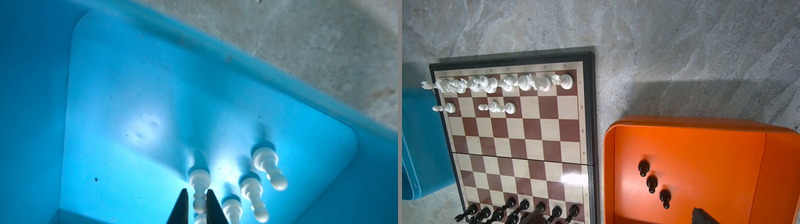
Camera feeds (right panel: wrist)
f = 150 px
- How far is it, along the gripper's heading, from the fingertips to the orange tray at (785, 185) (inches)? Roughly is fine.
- approx. 2 inches
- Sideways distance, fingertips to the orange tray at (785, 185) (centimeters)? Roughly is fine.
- right 16 centimeters
